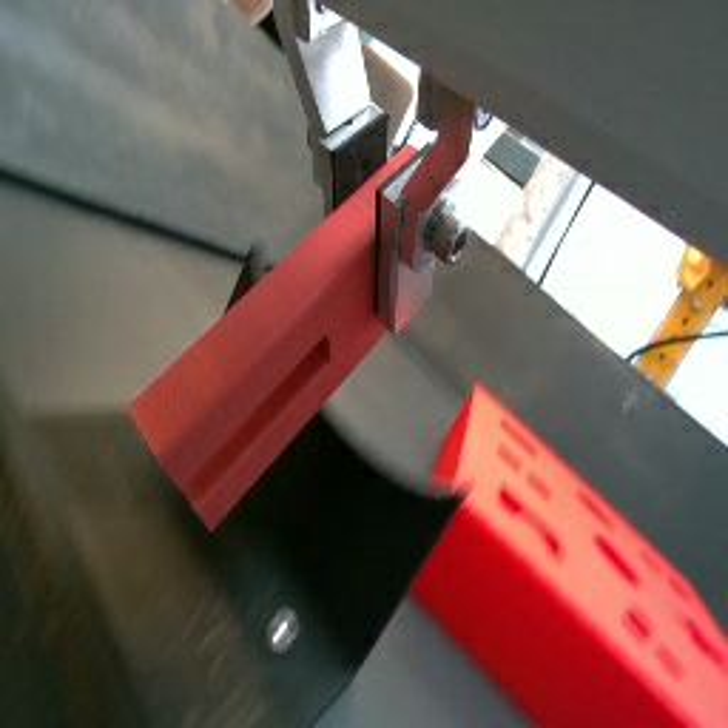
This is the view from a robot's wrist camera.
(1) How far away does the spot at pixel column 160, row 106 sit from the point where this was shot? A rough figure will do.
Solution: 14 in.
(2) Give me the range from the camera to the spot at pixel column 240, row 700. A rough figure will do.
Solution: 5 in.
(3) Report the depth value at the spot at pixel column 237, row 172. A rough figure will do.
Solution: 17 in.
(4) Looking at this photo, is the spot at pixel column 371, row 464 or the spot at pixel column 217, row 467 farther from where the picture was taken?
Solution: The spot at pixel column 371, row 464.
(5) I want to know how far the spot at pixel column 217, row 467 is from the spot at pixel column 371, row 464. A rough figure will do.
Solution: 2 in.
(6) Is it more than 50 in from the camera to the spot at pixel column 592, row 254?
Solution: Yep.
